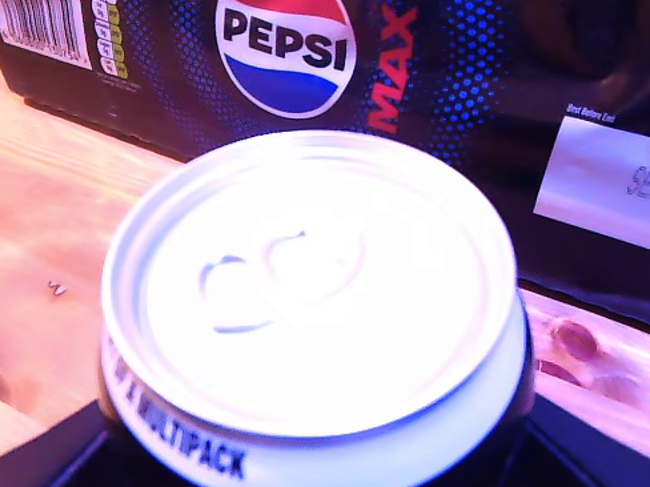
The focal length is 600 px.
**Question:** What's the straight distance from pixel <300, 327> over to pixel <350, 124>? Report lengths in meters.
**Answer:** Around 0.155 m.

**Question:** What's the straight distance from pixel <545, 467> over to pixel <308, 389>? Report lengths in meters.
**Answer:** Around 0.050 m.

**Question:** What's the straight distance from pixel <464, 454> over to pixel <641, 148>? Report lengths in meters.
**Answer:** Around 0.138 m.

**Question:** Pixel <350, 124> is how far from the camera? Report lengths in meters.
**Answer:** 0.219 m from the camera.

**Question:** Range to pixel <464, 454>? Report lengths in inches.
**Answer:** About 2.8 in.

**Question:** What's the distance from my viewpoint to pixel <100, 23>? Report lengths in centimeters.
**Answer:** Roughly 25.6 cm.

